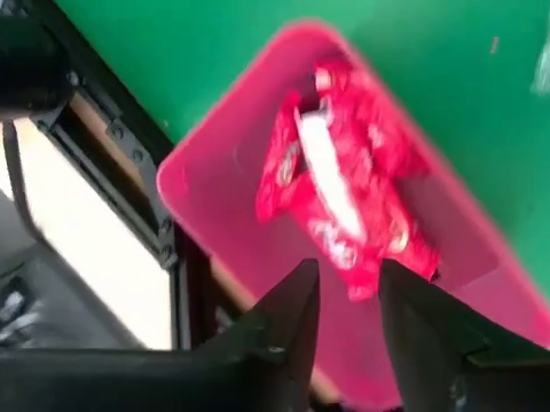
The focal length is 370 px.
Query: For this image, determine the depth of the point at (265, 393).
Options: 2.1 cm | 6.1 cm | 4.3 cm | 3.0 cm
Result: 4.3 cm
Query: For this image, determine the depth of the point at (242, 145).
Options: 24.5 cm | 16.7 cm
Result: 24.5 cm
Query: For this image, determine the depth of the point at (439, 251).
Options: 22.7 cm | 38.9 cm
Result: 22.7 cm
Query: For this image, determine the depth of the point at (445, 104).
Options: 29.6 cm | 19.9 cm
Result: 19.9 cm
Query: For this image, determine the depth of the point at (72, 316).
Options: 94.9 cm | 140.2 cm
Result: 140.2 cm
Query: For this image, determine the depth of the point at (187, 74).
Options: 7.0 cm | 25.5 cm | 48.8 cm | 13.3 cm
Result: 25.5 cm
